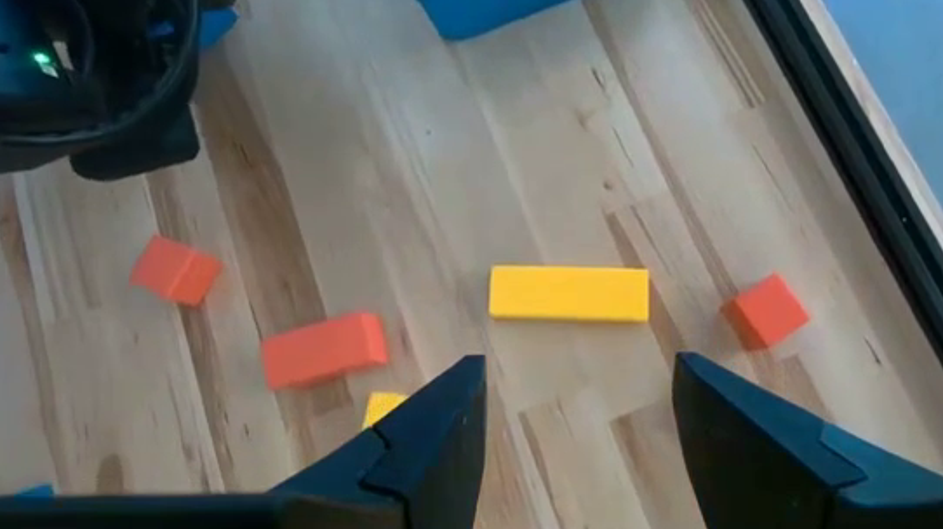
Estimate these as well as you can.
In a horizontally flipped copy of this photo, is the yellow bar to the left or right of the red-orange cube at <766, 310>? Right.
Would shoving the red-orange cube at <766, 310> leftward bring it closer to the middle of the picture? Yes.
